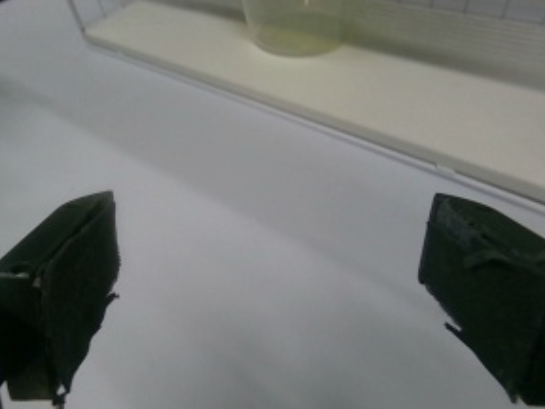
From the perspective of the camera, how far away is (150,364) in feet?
0.58

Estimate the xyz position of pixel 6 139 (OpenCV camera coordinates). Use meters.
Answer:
(-0.203, -0.050, 0.293)

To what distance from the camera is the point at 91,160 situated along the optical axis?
0.885ft

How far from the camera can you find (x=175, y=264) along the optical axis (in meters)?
0.21

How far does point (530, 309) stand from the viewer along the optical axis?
69 millimetres

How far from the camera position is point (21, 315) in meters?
0.06

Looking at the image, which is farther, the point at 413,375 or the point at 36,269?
the point at 413,375

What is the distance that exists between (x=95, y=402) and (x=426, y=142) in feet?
0.69

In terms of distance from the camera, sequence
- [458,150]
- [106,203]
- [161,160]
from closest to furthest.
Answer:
[106,203] → [458,150] → [161,160]

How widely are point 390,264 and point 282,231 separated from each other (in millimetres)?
55

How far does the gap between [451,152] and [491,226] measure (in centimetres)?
16.3

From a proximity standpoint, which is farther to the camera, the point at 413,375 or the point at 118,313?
the point at 118,313

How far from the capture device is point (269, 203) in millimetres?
235

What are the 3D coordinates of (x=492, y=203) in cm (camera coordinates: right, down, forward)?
(11.3, -0.1, 22.5)

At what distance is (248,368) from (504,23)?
299mm

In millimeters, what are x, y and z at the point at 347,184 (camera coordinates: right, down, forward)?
(42, -11, 240)

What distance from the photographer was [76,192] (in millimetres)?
251

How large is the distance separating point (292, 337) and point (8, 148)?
0.25m

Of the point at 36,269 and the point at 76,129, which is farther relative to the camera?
the point at 76,129

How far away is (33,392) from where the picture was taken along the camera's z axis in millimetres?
64

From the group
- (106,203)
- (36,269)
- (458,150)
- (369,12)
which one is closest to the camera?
(36,269)

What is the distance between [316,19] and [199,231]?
0.554ft

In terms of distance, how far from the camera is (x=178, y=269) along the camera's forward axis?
209 millimetres
